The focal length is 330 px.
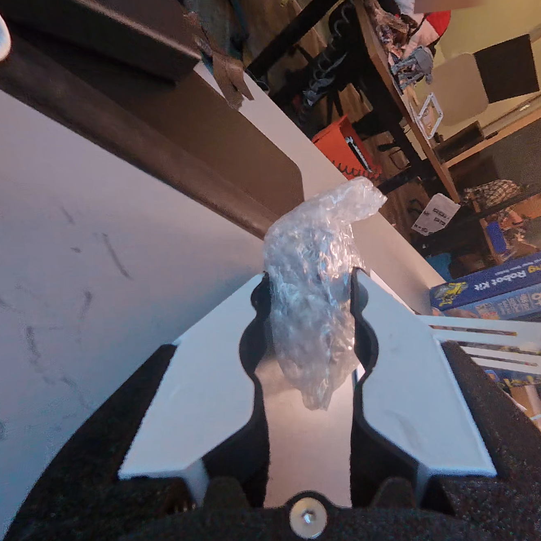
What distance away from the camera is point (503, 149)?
4320 mm

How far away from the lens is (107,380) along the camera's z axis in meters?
0.137

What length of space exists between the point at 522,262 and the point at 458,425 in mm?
538

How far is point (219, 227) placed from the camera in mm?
221

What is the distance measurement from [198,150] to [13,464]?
192mm

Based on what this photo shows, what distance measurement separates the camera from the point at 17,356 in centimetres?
12.2

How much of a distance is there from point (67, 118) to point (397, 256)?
0.430 meters

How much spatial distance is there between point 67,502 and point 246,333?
54 mm

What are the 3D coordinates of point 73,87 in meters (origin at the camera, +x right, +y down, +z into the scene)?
(-0.092, -0.086, 0.187)

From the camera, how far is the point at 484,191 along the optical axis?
11.067 ft

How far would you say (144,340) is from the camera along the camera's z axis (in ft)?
0.507

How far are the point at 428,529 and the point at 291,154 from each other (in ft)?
1.107

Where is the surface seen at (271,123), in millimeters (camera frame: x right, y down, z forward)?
(6, -138, 339)

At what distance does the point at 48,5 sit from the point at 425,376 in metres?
0.214

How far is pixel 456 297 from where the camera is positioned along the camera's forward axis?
509mm

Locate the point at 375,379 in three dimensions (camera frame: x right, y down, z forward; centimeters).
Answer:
(2.7, 2.8, 7.7)

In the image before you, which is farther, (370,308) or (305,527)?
(370,308)

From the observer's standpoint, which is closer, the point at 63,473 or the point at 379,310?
the point at 63,473

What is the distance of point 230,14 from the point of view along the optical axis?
6.928 feet

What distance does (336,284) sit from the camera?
12.7 cm
